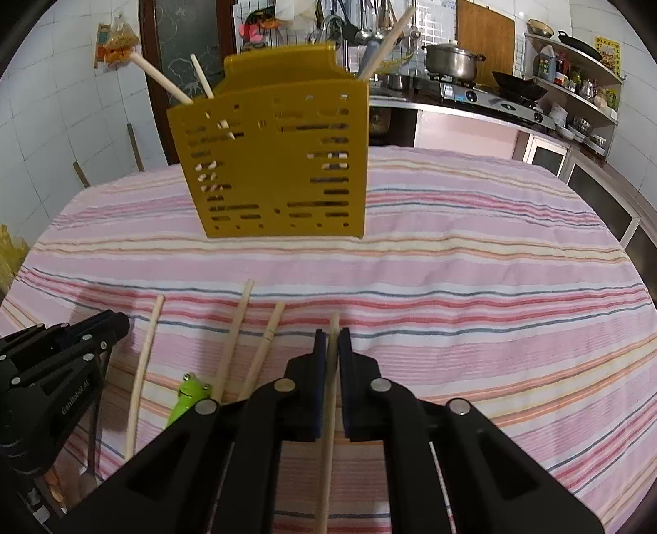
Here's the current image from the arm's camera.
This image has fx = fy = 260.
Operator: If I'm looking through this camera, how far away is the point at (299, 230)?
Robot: around 8.8 inches
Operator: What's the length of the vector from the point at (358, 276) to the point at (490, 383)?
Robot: around 4.6 inches
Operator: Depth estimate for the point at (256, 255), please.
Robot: around 8.1 inches
